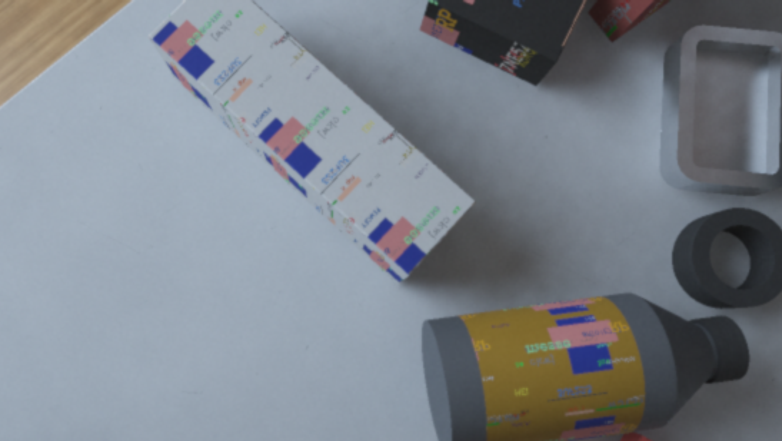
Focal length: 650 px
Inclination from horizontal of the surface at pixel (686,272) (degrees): 90
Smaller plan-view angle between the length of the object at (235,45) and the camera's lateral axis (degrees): 42
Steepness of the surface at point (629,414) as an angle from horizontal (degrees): 39
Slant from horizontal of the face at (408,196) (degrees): 0
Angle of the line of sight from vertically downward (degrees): 11
